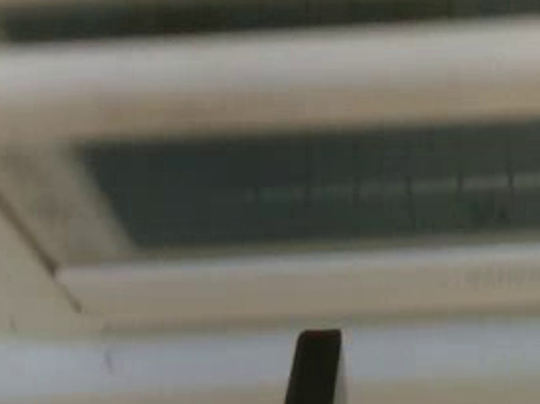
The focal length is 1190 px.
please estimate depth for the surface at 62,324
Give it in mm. about 522 millimeters
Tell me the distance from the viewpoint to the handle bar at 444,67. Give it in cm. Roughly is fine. about 29 centimeters
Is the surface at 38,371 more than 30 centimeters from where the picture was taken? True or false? true
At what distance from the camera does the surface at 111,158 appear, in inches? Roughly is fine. about 16 inches
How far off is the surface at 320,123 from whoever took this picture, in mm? about 311 millimeters
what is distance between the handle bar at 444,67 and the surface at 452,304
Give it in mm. about 215 millimeters
